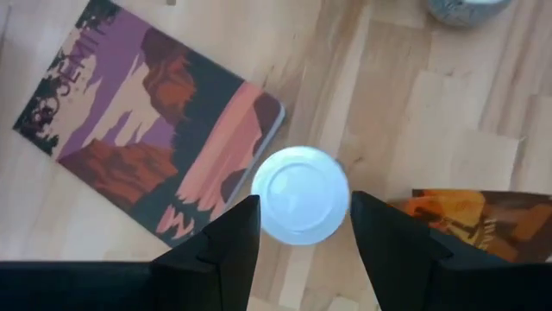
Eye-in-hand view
Q: So how far away from us is point (331, 117) in this picture, in centimeters? Use a full sentence.
A: Point (331, 117) sits 23.4 cm from the camera.
Q: From the camera, how far is point (194, 92), in centimeters? Use a full sentence.
A: The scene depth at point (194, 92) is 24.0 cm.
Q: depth from camera for the white-lidded spice jar at (300, 194)
(Unit: centimeters) Use a full sentence.
A: The camera is separated from the white-lidded spice jar at (300, 194) by 12.8 cm.
Q: Checking: how far is point (64, 16) from my camera right now, in centimeters? Use a full sentence.
A: Looking through the camera, point (64, 16) is about 27.3 cm away.
Q: If I drew a straight line from the white-lidded spice jar at (300, 194) to point (194, 92), how long would it be, in centimeters? Use a full sentence.
A: Measured point to point, the white-lidded spice jar at (300, 194) and point (194, 92) are 15.8 cm apart.
Q: For point (392, 111) and point (34, 183), which is farther from the camera? Use a full sentence.
A: Between point (392, 111) and point (34, 183), the one lying at greater depth is point (34, 183).
Q: Can you tell how far point (23, 230) is from the camera, in centimeters? Use a full sentence.
A: The z-distance from the camera to point (23, 230) is 26.1 cm.
Q: Point (354, 127) is how far from the camera, in centimeters? Use a full sentence.
A: The camera's distance to point (354, 127) comes out to 23.1 cm.
